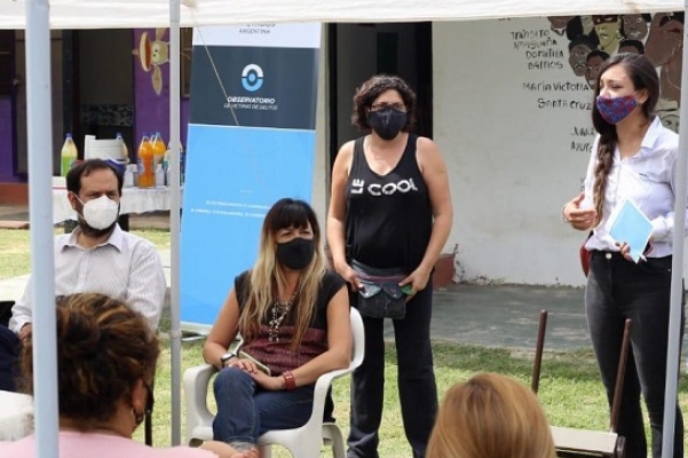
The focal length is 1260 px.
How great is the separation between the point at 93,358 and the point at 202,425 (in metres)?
2.20

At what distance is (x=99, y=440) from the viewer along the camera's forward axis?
87.3 inches

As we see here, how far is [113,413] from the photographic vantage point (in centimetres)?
227

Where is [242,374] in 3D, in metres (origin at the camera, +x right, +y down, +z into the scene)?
(-0.34, 0.49, 4.23)

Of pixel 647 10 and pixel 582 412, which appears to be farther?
pixel 582 412

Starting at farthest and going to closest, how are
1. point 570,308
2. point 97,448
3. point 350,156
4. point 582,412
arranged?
point 570,308 → point 582,412 → point 350,156 → point 97,448

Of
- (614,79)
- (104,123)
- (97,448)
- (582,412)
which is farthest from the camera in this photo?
(104,123)

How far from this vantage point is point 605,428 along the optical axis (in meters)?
5.70

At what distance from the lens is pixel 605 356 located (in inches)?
177

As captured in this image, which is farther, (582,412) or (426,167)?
(582,412)

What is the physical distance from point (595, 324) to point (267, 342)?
1.16 meters

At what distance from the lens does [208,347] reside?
14.7 ft

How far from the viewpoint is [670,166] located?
4.26 meters

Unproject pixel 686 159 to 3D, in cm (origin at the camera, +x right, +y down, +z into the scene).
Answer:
(102, -21, 371)

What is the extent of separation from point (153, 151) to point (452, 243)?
7.49 ft

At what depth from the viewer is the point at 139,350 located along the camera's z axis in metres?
2.31

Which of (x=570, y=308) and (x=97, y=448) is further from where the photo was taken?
(x=570, y=308)

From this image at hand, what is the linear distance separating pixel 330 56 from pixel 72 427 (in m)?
7.32

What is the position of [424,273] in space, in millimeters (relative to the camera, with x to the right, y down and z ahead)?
(309, 170, 4851)

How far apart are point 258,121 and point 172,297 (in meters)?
2.88

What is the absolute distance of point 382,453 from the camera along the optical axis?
5.47 meters

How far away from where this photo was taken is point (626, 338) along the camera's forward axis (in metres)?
4.16

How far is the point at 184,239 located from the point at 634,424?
3.86 meters
